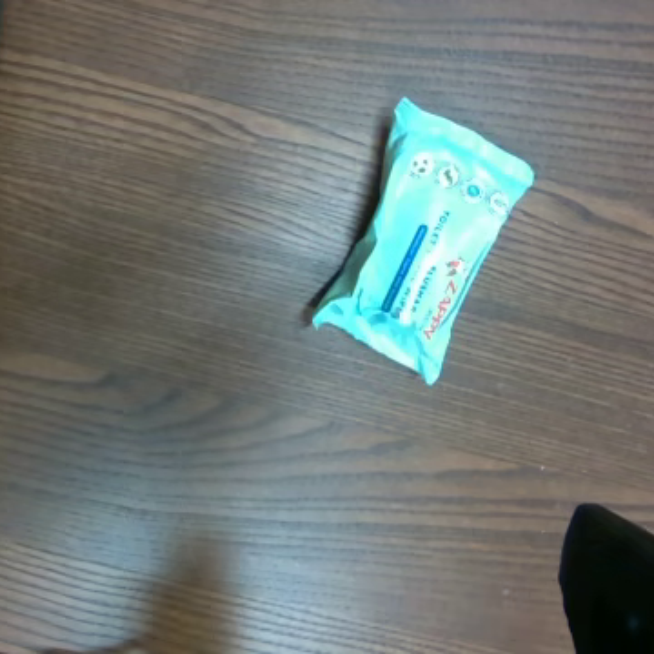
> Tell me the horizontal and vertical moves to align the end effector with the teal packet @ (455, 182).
Right 10.9 centimeters; up 0.7 centimeters
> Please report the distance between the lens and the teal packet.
30.2 centimeters
